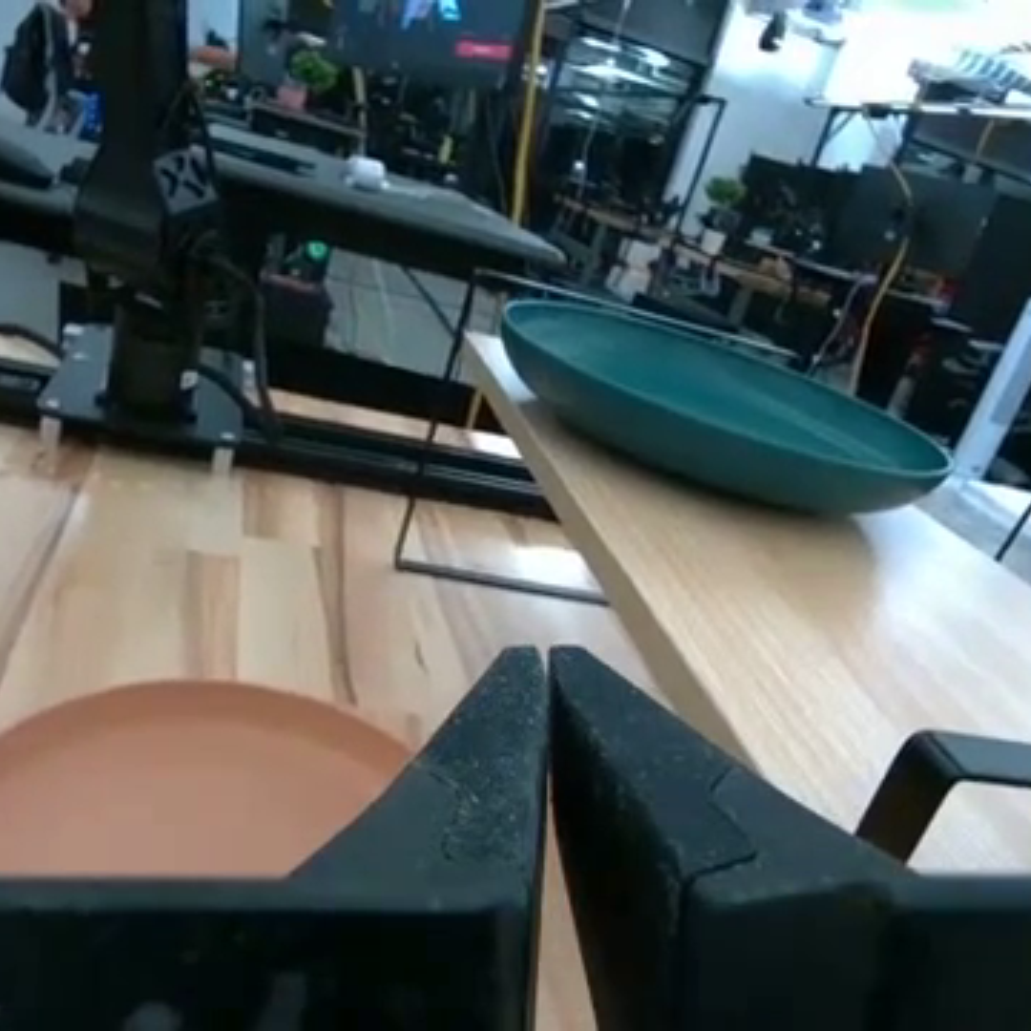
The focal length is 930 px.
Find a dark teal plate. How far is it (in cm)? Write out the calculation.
Position in the image: (634, 405)
Opposite edges: (501, 337), (927, 491)
Size in the image = sqrt((927 - 501)**2 + (491 - 337)**2) = 453 px
Real size ~ 17.3 cm
Distance from the camera = focal length * real size / size in the image = 930 * 17.3 / 453 = 35.5 cm
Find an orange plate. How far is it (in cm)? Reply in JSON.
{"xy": [181, 777], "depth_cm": 34.7}
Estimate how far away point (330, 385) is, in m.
1.48
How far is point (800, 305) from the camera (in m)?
4.39
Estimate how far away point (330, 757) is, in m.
0.38
